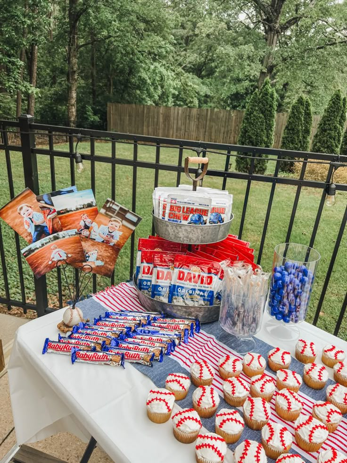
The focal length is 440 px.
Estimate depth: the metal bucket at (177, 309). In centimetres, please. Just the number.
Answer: 129.0
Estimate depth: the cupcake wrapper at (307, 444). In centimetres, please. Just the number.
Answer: 90.1
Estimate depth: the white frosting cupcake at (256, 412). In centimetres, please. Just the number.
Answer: 94.8
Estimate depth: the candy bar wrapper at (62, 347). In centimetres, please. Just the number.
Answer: 113.8
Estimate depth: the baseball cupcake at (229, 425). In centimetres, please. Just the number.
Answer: 91.7
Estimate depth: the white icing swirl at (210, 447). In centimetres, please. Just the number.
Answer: 87.2
